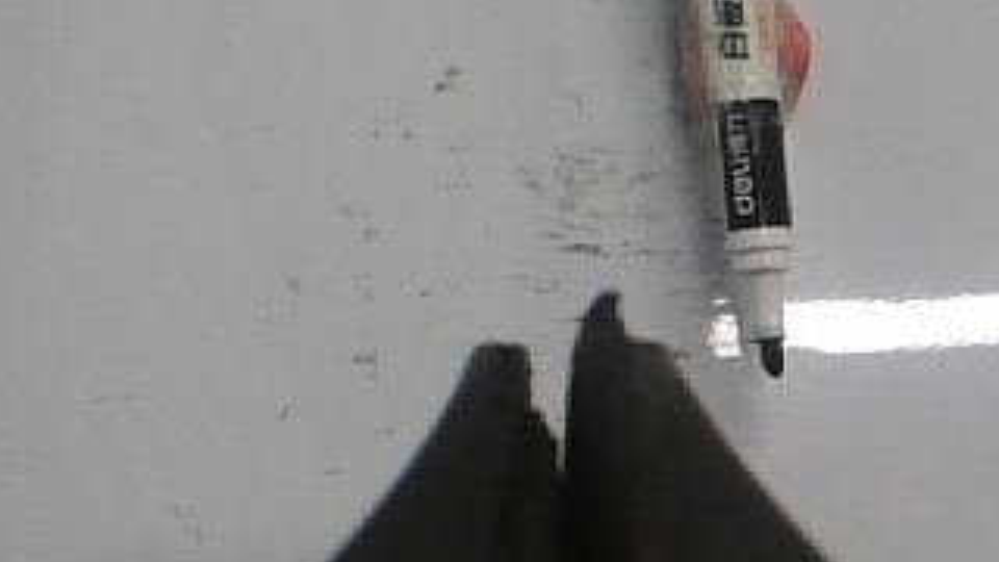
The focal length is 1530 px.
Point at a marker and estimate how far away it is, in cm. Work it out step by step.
Pixel: (744, 32)
Edge pixels: (689, 67), (807, 58)
Apparent size = sqrt((807 - 689)^2 + (67 - 58)^2) = 118 px
Physical size: about 2.7 cm
Distance = focal length * physical size / apparent size = 1530 * 2.7 / 118 = 35.0 cm
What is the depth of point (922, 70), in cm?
35.2
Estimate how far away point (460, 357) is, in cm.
34.1
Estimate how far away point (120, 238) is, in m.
0.348
